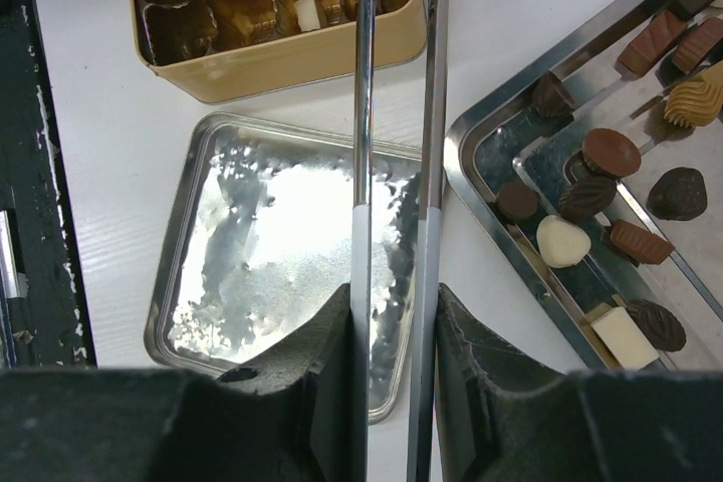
The dark chocolate near [662, 328]: how wide?
2 centimetres
The dark chocolate near [662, 328] — depth?
a) 26 centimetres
b) 55 centimetres
c) 12 centimetres
d) 6 centimetres
a)
Next: overall length of the dark chocolate near [662, 328].
a) 4 centimetres
b) 2 centimetres
a)
